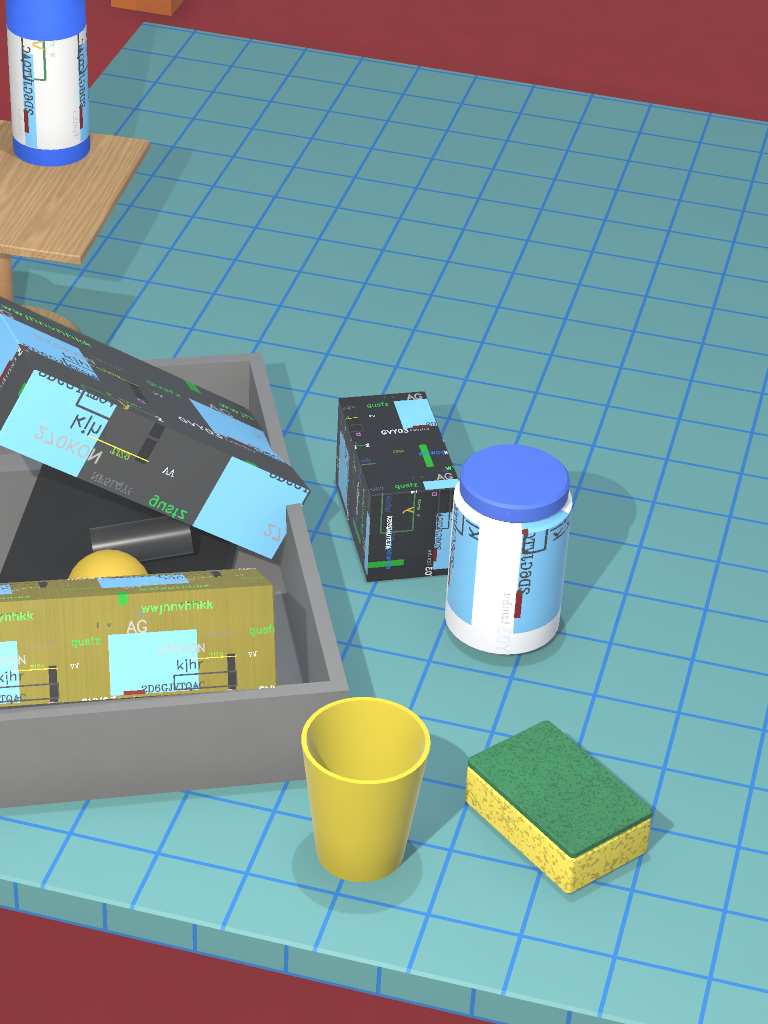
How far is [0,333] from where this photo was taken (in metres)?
1.70

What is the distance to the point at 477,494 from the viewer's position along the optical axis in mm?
1653

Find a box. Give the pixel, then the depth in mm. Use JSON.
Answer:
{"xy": [395, 485], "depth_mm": 1746}

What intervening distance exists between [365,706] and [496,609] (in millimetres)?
188

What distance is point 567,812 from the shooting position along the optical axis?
1544 mm

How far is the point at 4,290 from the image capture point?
6.422ft

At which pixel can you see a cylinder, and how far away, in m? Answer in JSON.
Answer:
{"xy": [145, 538], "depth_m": 1.719}

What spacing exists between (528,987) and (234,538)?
415 millimetres

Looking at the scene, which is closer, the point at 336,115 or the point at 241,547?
the point at 241,547

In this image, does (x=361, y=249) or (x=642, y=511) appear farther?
(x=361, y=249)

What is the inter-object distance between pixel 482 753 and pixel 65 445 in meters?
0.35

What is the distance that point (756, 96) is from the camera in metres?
3.75

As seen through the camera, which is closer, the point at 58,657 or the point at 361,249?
the point at 58,657

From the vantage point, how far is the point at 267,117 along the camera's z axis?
2354mm

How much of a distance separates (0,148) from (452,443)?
430 millimetres

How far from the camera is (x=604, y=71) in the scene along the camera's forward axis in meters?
3.80

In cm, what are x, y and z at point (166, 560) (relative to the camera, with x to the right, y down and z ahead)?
(-15.5, 3.5, 174.5)

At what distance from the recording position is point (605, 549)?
5.996 feet

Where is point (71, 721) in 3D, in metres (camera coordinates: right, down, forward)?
(-0.198, 0.133, 1.546)
